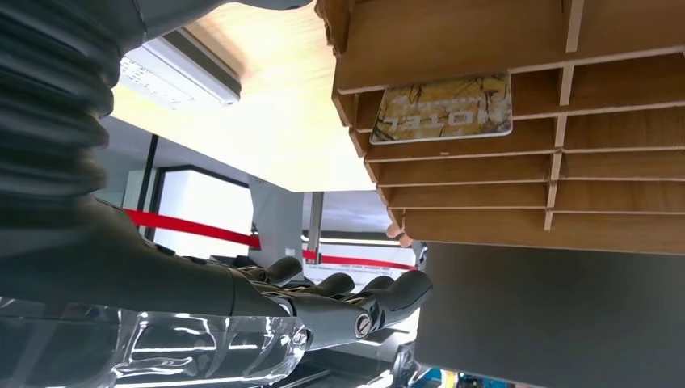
Locate a room key card printed HOTEL and estimate the distance from the camera (m).
<445, 109>, 0.14 m
distance camera the point at <476, 168>
~0.20 m
Tell me the distance from the viewpoint to the point at <551, 103>.
~0.15 m
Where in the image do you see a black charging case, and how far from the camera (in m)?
black charging case not found
